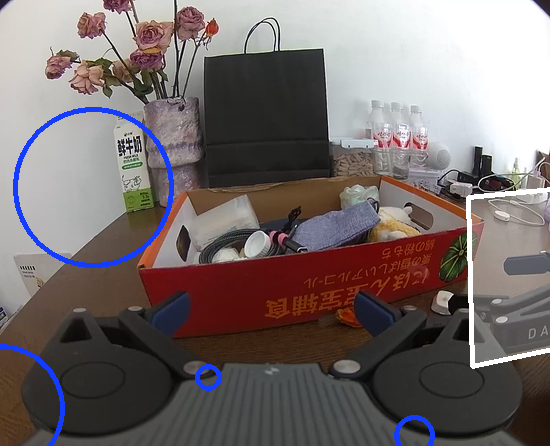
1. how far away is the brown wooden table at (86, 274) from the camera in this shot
The depth is 29.0 cm.
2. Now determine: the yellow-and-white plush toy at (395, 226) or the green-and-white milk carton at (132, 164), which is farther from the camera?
That's the green-and-white milk carton.
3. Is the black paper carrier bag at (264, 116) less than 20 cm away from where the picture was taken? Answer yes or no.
no
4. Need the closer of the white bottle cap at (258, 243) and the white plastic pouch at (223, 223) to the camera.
The white bottle cap is the nearer one.
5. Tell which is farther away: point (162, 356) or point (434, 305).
Point (434, 305), by depth.
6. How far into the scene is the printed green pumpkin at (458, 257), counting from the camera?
It's roughly 21.2 cm from the lens.
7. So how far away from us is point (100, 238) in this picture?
That's 41.0 cm.
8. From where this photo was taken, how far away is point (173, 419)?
Its depth is about 3.9 cm.
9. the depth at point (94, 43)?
Around 45.2 cm.
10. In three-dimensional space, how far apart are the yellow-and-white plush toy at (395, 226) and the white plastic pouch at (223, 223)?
That's roughly 20.0 cm.
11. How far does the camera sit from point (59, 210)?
That's 63.5 cm.
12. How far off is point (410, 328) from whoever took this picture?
Maybe 7.5 cm.
